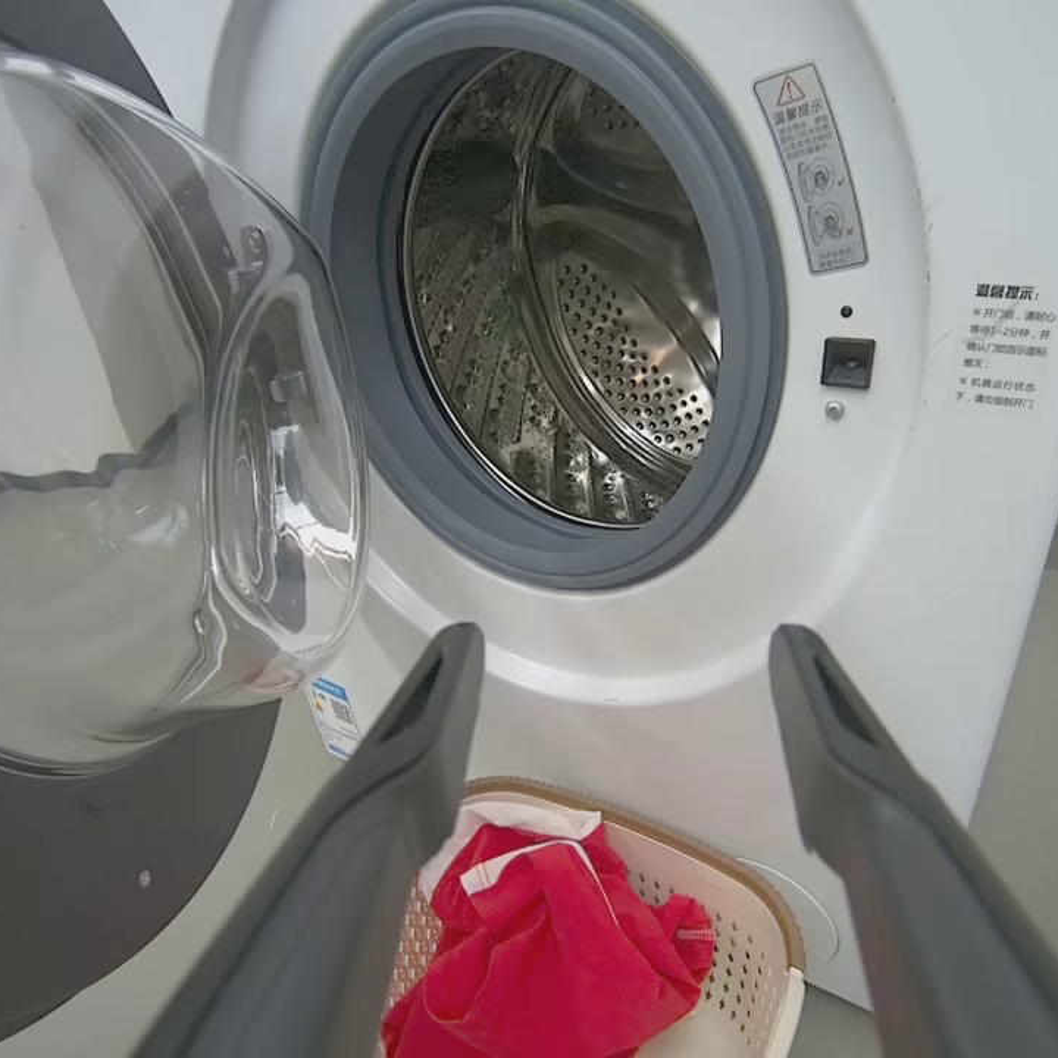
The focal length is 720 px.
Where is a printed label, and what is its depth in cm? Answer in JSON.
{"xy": [789, 93], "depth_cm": 29.0}
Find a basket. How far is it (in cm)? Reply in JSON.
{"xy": [757, 974], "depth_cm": 48.4}
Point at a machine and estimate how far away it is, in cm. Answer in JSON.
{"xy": [869, 222], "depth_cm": 29.7}
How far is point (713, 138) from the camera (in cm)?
31.1
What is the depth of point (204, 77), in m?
0.425
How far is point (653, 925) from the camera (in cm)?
47.1
